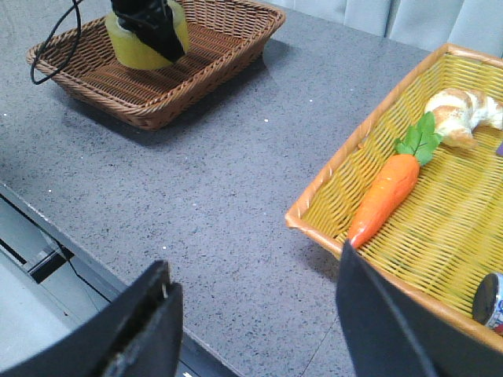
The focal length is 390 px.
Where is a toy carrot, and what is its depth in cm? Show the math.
Location: (395, 181)
Edge pixels: (380, 172), (411, 191)
Span in pixels = sqrt((411 - 380)^2 + (191 - 172)^2) = 36 px
Actual span ≈ 3.8 cm
Depth = focal length * actual span / span in pixels = 390 * 3.8 / 36 = 41.2 cm
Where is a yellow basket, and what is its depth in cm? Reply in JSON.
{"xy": [437, 247], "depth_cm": 39.0}
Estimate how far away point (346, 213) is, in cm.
40.0
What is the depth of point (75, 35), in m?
0.58
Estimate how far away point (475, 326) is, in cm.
27.4
